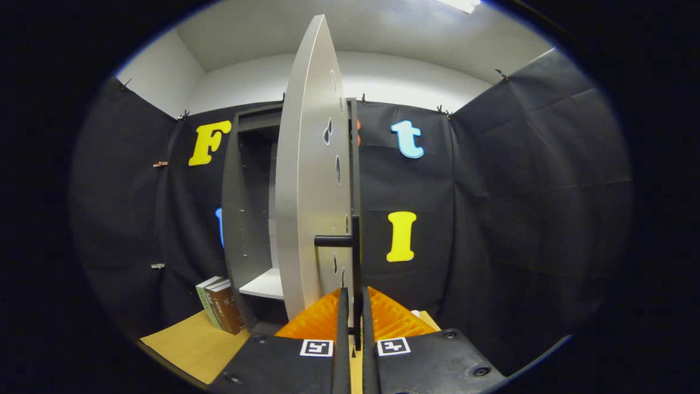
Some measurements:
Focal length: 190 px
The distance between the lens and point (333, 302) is 11.4 cm.
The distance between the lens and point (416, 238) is 101.0 cm.
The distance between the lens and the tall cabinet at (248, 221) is 59.0 cm.
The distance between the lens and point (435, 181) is 103.8 cm.
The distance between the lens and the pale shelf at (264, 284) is 52.4 cm.
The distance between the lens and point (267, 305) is 61.2 cm.
